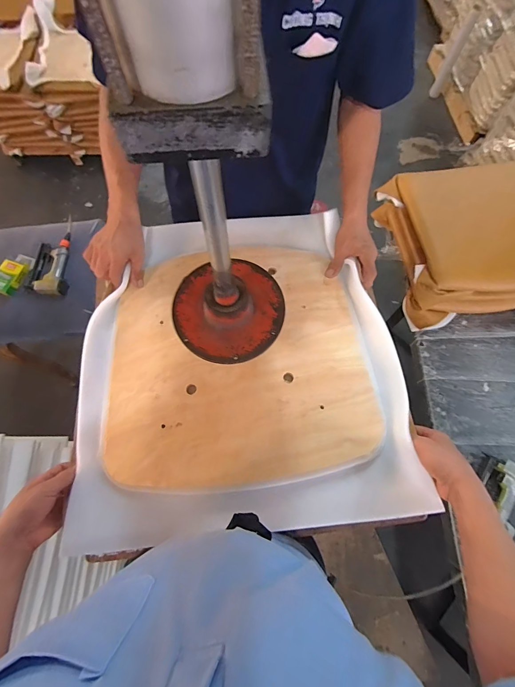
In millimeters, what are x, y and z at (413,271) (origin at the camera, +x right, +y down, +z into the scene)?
(482, -222, 1019)

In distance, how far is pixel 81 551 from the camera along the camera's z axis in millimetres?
498

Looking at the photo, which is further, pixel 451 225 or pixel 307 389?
pixel 451 225

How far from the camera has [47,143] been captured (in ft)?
6.816

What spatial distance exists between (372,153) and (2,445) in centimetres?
94.3

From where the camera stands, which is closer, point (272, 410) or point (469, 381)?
point (272, 410)

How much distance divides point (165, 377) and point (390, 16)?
0.626m

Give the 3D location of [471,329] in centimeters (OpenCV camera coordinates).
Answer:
(67.4, -4.4, 104.3)

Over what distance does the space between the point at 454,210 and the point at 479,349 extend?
42.7cm

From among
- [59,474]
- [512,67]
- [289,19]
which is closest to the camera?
[289,19]

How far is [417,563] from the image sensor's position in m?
1.405

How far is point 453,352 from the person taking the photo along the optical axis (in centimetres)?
101.9

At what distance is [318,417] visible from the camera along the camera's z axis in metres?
0.558

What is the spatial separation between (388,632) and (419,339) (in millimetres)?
1064

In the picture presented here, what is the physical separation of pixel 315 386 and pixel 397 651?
1218mm

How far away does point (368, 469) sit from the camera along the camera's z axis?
1.803 ft

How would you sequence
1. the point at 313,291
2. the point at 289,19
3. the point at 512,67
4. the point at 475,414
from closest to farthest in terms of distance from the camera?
the point at 289,19
the point at 313,291
the point at 475,414
the point at 512,67

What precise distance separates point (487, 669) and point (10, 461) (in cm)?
84.5

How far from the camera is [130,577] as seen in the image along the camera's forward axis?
0.323 m

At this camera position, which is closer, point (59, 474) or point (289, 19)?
point (289, 19)

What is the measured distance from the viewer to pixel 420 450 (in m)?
0.515

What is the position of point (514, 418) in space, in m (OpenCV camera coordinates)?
(0.745, 0.218, 0.958)

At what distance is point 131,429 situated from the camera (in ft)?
1.822
